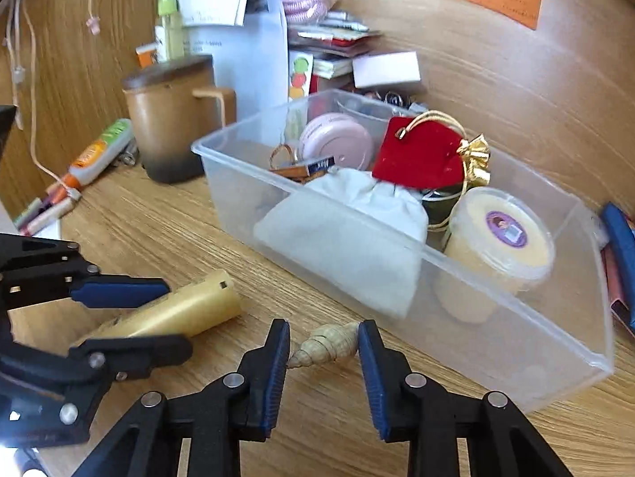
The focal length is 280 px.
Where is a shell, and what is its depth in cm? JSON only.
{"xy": [329, 343], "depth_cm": 11.2}
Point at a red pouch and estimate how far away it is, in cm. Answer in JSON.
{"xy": [423, 160], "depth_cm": 17.6}
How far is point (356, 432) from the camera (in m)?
0.12
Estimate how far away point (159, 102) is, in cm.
16.7
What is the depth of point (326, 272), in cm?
15.0
